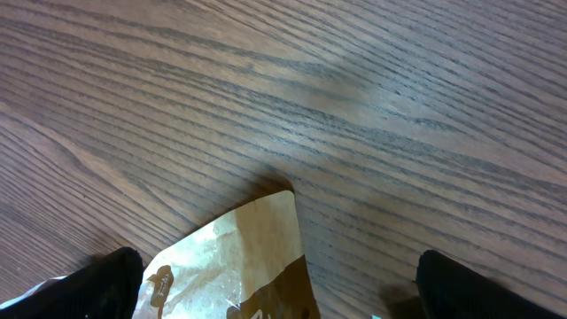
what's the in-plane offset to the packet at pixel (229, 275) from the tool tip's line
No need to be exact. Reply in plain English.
3 centimetres to the left and 4 centimetres down to line up with the packet at pixel (229, 275).
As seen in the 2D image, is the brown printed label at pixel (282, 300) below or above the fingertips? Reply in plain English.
In the 2D image, the brown printed label at pixel (282, 300) is below the fingertips.
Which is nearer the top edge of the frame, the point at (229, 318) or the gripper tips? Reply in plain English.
The gripper tips are closer to the top edge than the point at (229, 318).
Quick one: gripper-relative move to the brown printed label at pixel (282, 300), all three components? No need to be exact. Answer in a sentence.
The fingertips need to go 0 centimetres to the right, 6 centimetres down and 4 centimetres forward.
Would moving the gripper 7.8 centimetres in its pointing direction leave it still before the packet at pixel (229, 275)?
no
